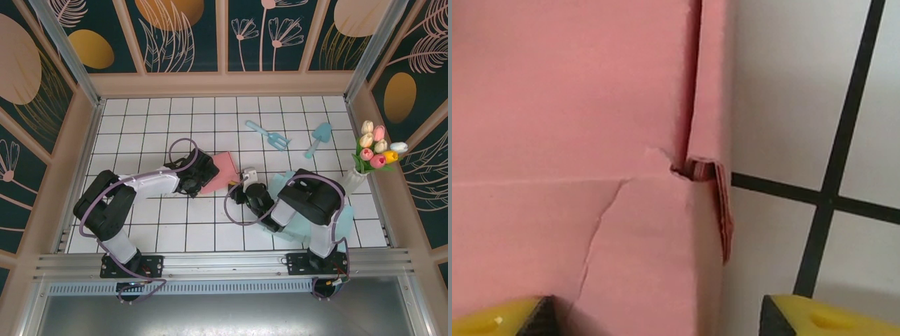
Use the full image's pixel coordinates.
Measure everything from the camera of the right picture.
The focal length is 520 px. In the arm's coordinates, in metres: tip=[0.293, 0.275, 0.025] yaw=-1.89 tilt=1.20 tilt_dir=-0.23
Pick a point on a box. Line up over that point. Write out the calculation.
Box: at (485, 48)
Where the gripper would land: (654, 325)
Error right in the picture ≈ -0.029 m
Error up in the picture ≈ 0.052 m
Picture right, in the arm's axes = (cos(yaw), sin(yaw)) = (cos(-1.89), sin(-1.89)) = (-0.314, -0.949)
Picture up, in the arm's axes = (-sin(yaw), cos(yaw)) = (0.949, -0.314)
Move = error right × picture right + error up × picture up = -0.029 × (-0.314, -0.949) + 0.052 × (0.949, -0.314) = (0.058, 0.011) m
Goal = tip + move = (0.293, 0.275) + (0.058, 0.011) = (0.351, 0.286) m
Distance to move = √(0.058² + 0.011²) = 0.059 m
Lined up already (within 0.02 m)? 0.059 ≥ 0.02, so no
